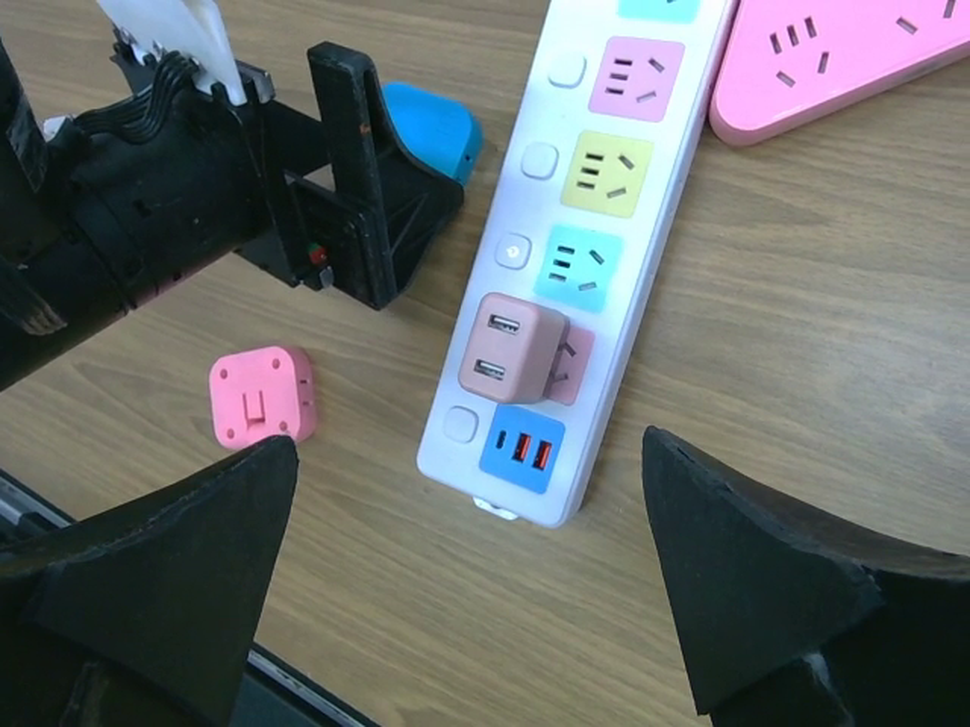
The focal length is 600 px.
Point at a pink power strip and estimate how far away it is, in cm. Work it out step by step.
Position in the image: (804, 59)
Edge pixels: (720, 72), (926, 72)
Apparent size = 926 - 720 = 206 px
Physical size ~ 7.6 cm
Depth = focal length * physical size / apparent size = 600 * 7.6 / 206 = 22.1 cm
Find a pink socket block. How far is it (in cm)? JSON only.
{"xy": [261, 390], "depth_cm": 34.4}
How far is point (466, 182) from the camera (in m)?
0.311
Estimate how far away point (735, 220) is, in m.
0.266
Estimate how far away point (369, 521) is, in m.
0.335
